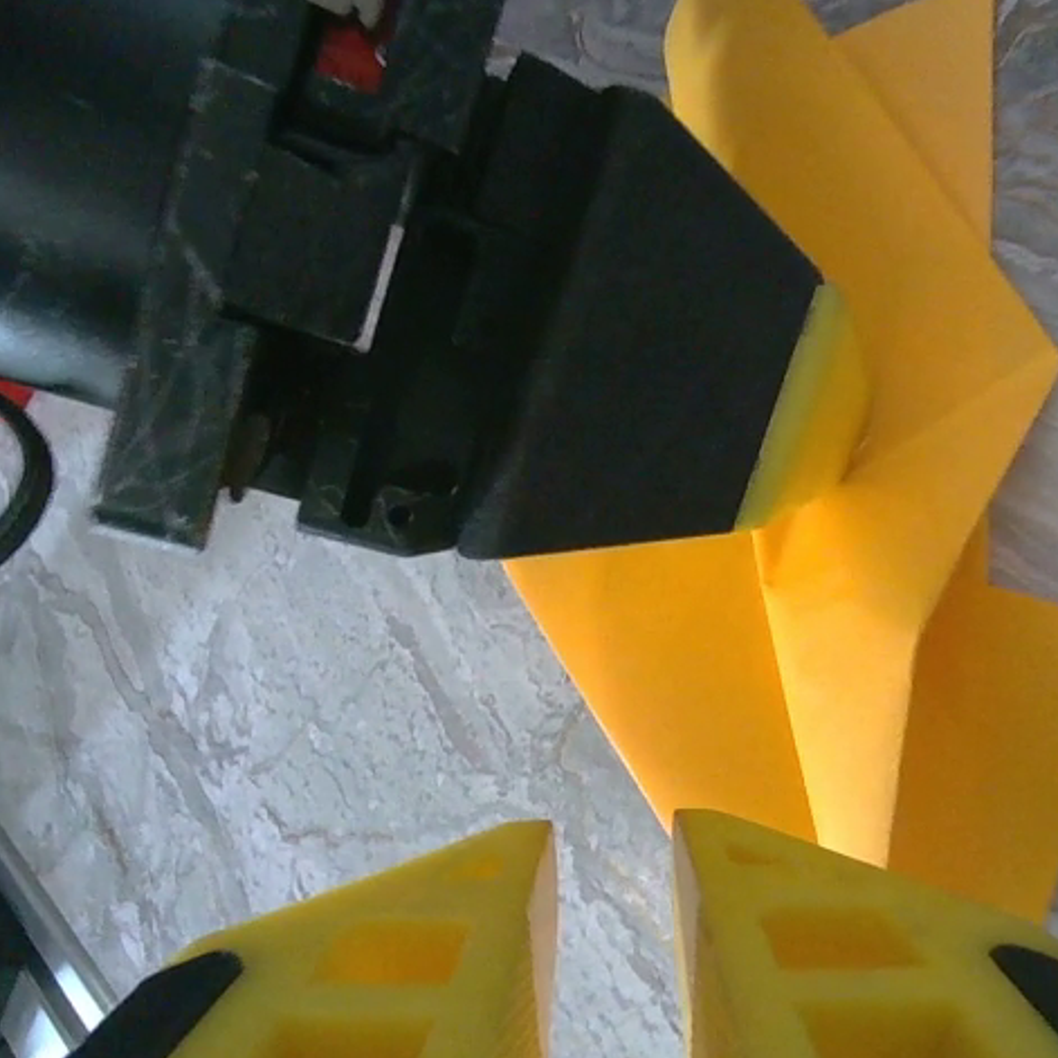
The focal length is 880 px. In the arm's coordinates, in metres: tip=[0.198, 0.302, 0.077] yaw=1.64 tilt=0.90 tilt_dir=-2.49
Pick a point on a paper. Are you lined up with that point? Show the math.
Paper: pixel (823, 677)
Spot straight below the gripper: (810, 829)
Gap right in the image ≈ 0.005 m
Gap up in the image ≈ 0.024 m
Image right, in the arm's axes = (cos(yaw), sin(yaw)) = (cos(1.64), sin(1.64)) = (-0.069, 0.998)
Image up, in the arm's axes = (-sin(yaw), cos(yaw)) = (-0.998, -0.069)
Move = gap right · image right + gap up · image up = 0.005 · (-0.069, 0.998) + 0.024 · (-0.998, -0.069) = (-0.024, 0.003) m
New position = tip + move = (0.198, 0.302) + (-0.024, 0.003) = (0.174, 0.305) m
Distance to move = √((-0.024)² + 0.003²) = 0.024 m
Lined up (within 0.02 m)? 0.024 ≥ 0.02, so no
